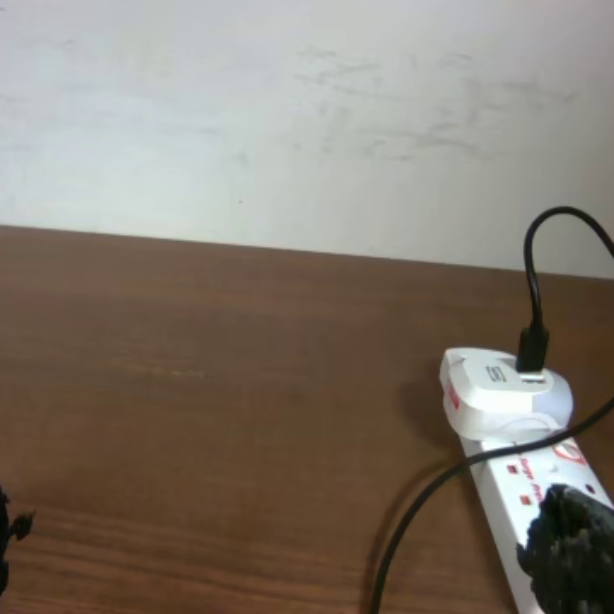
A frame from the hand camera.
the white adapter at pixel 507,406 physical width (millimetres): 73
